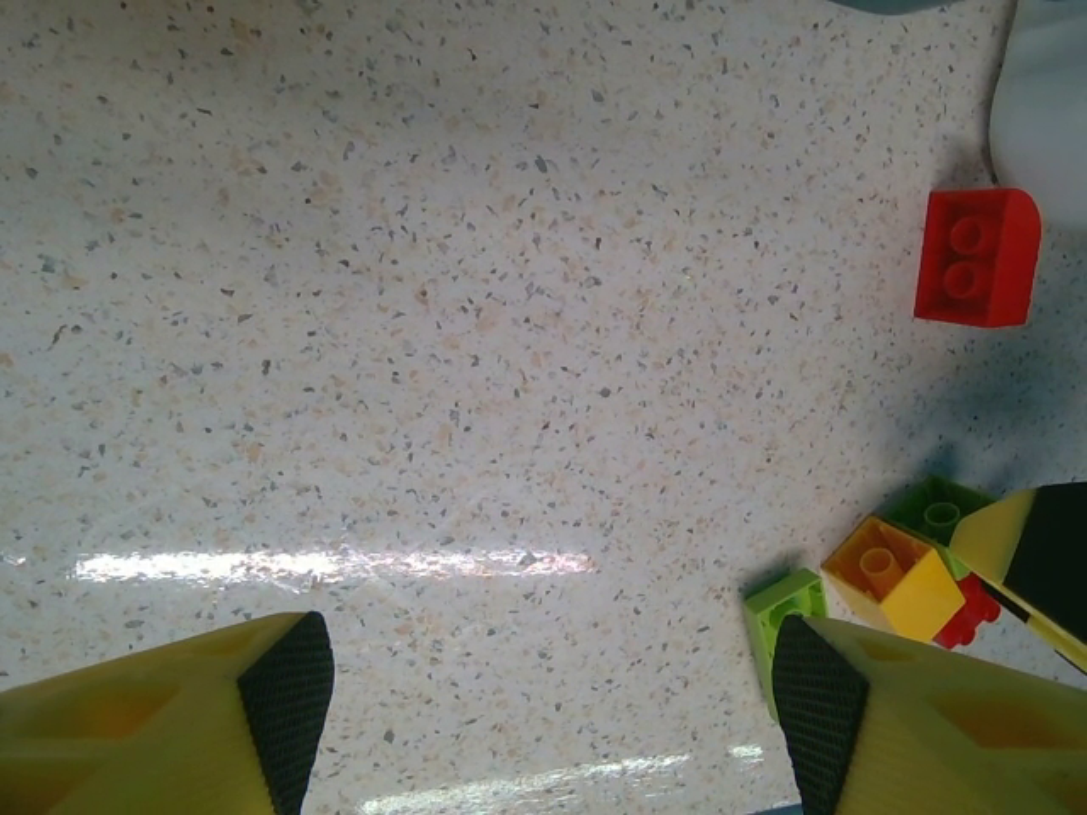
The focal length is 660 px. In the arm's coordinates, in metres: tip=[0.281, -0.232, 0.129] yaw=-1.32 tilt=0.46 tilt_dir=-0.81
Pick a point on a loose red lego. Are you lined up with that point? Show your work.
Loose red lego: pixel (977, 255)
Where the gripper would land: (400, 431)
Offset right in the picture ≈ 0.202 m
Offset up in the picture ≈ 0.048 m
Picture right, in the arm's axes = (cos(yaw), sin(yaw)) = (cos(-1.32), sin(-1.32)) = (0.248, -0.969)
Picture up, in the arm's axes = (-sin(yaw), cos(yaw)) = (0.969, 0.248)
Move = offset right × picture right + offset up × picture up = 0.202 × (0.248, -0.969) + 0.048 × (0.969, 0.248) = (0.097, -0.184) m
New position = tip + move = (0.281, -0.232) + (0.097, -0.184) = (0.378, -0.416) m
Length of the move = √(0.097² + (-0.184)²) = 0.208 m
Lined up (within 0.02 m)? 0.208 ≥ 0.02, so no
